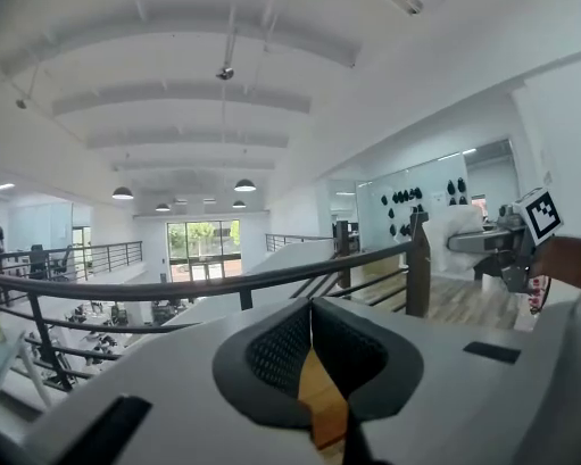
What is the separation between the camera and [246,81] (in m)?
2.270

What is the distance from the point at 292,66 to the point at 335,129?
4.078ft

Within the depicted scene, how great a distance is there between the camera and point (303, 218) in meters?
4.329

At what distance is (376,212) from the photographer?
4.035 meters

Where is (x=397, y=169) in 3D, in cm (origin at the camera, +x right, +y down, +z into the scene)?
(235.2, -136.1, 320.2)

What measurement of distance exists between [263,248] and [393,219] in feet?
16.396

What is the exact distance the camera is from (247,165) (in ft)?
17.369

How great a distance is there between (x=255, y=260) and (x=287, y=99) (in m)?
5.680

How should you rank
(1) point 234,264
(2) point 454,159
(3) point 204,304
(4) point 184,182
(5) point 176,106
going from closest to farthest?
(3) point 204,304 → (2) point 454,159 → (5) point 176,106 → (4) point 184,182 → (1) point 234,264

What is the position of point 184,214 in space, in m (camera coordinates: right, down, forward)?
(-4.050, -0.629, 6.081)

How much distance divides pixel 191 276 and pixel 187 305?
1757 mm

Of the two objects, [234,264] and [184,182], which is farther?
[234,264]

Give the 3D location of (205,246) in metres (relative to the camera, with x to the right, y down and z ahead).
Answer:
(-3.369, 0.574, 6.532)

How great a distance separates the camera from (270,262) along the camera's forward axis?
230.0 cm

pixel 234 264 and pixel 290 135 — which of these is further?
pixel 234 264

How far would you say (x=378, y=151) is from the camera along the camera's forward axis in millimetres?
2033

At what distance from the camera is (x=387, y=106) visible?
148.9 centimetres

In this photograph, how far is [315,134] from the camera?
9.875ft

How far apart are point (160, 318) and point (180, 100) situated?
268.77 inches

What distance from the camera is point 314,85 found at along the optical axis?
2.433m

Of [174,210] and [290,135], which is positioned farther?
[174,210]

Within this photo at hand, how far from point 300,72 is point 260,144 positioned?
2295 mm

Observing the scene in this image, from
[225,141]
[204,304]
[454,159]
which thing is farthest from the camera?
[225,141]
